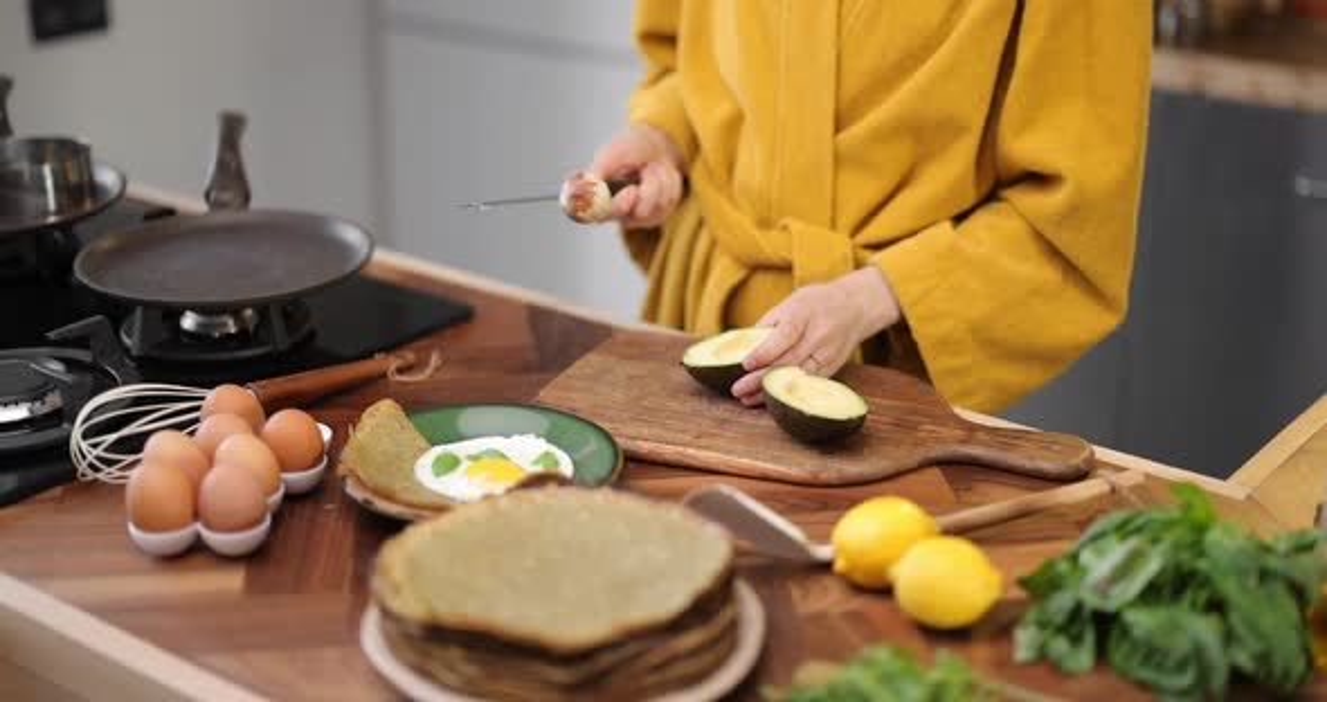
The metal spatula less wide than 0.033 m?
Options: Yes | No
No

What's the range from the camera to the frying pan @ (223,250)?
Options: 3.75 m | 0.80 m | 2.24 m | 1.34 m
2.24 m

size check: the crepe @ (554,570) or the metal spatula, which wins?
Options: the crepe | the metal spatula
the metal spatula

